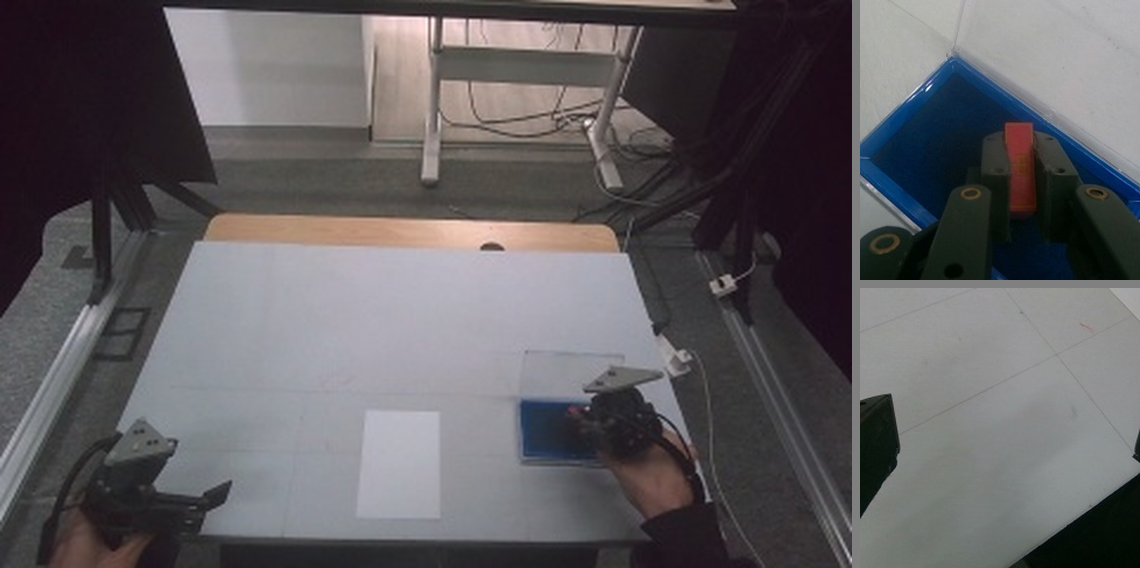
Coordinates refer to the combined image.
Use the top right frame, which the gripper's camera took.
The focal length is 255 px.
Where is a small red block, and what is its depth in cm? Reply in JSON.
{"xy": [1020, 167], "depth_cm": 9.4}
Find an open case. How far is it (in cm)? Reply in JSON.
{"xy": [923, 140], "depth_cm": 13.1}
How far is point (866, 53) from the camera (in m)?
0.17
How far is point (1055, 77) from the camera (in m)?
0.17
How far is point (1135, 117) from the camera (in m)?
0.16
